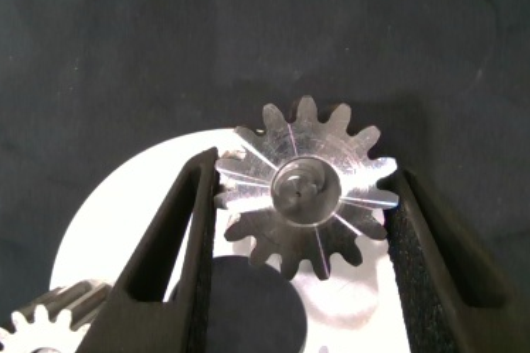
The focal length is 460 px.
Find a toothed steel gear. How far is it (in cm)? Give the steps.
Pixel: (305, 199)
Edge pixels: (306, 97), (306, 258)
Span in pixels = 258 - 97 = 161 px
Real span ≈ 3.7 cm
Depth = focal length * real span / span in pixels = 460 * 3.7 / 161 = 10.6 cm
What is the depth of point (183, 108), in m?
0.164
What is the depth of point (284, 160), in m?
0.105
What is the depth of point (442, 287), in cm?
8.2
